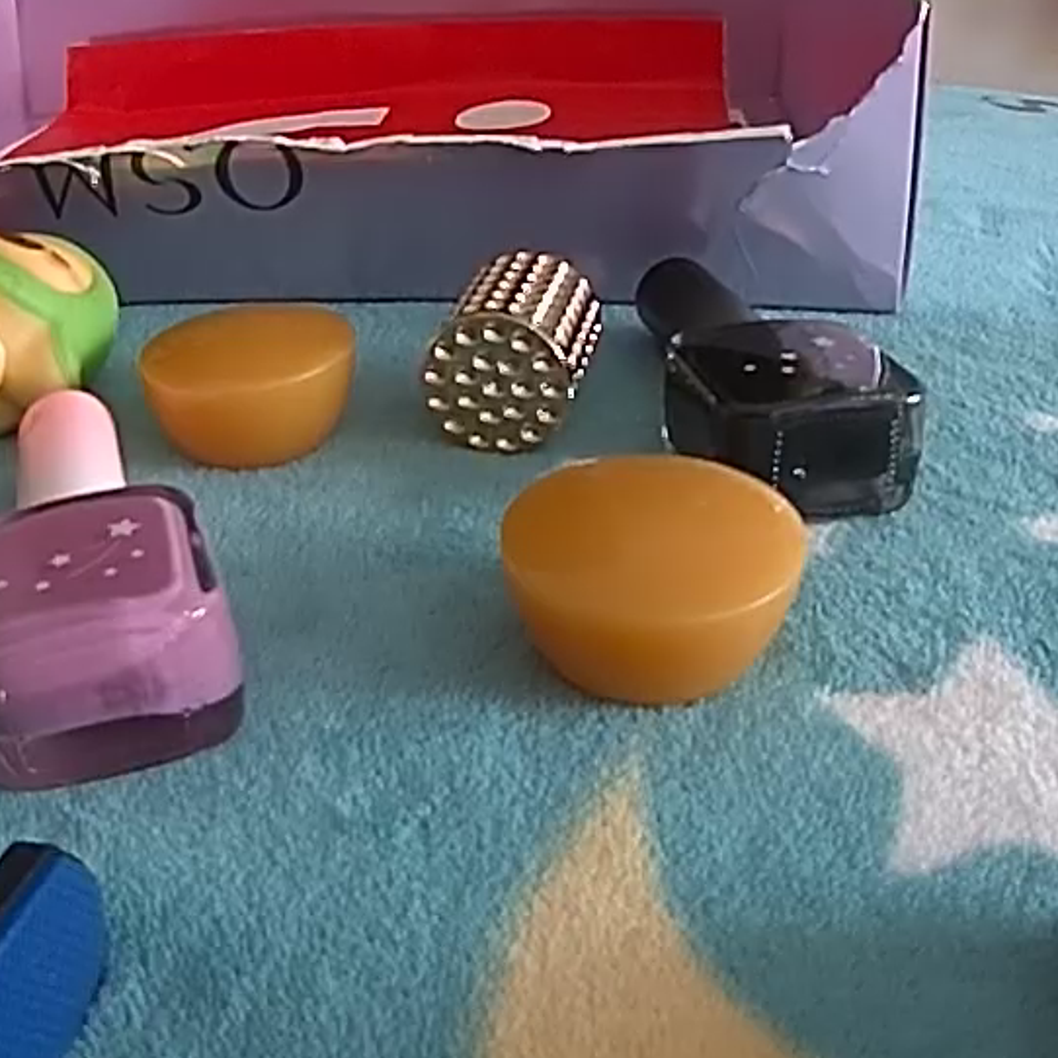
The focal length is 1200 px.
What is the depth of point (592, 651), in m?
0.133
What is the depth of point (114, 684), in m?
0.122
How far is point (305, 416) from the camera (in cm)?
18.3
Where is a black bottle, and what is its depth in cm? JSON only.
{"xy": [795, 408], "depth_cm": 16.4}
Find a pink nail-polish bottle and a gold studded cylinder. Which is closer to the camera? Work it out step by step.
Pink nail-polish bottle: at (92, 623), depth ≈ 12.1 cm
Gold studded cylinder: at (516, 350), depth ≈ 18.3 cm
Comparison: 12.1 < 18.3
Closer to the camera: pink nail-polish bottle
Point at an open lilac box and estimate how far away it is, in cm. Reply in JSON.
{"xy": [795, 223], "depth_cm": 22.9}
